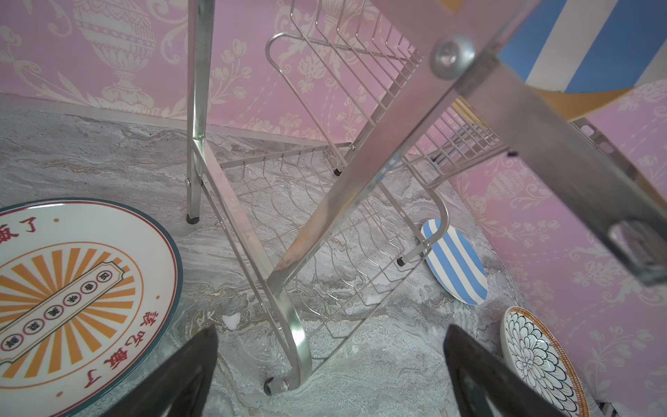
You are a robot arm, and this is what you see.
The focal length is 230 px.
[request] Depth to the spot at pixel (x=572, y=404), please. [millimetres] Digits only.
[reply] 454
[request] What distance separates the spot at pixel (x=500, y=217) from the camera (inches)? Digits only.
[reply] 29.0
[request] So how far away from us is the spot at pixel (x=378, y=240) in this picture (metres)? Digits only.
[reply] 0.490
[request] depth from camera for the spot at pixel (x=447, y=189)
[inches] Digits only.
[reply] 30.2
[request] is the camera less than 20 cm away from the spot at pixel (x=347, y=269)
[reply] no
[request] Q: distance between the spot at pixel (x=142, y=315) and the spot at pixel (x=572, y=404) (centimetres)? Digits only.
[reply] 74.6
